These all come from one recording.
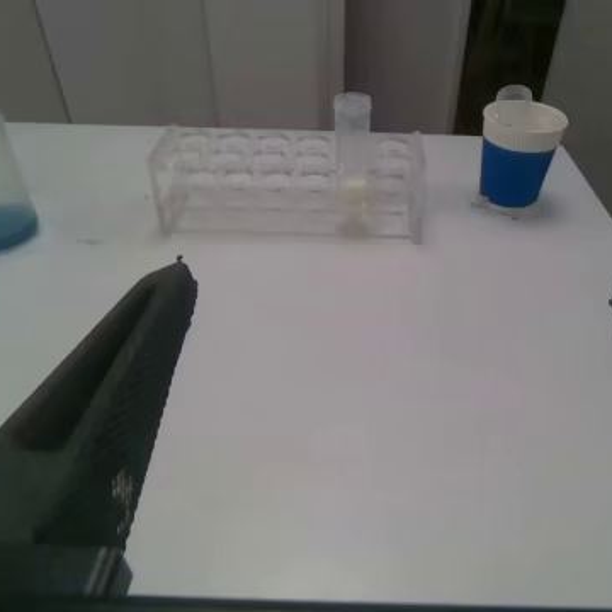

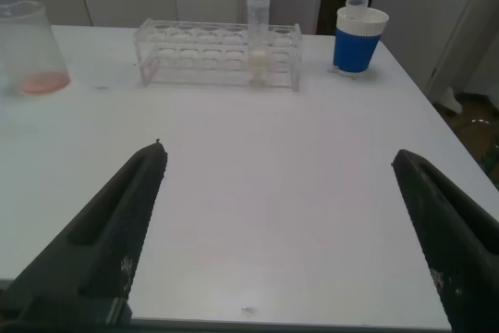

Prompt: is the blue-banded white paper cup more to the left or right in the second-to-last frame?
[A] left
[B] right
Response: B

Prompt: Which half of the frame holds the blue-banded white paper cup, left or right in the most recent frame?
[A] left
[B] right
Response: B

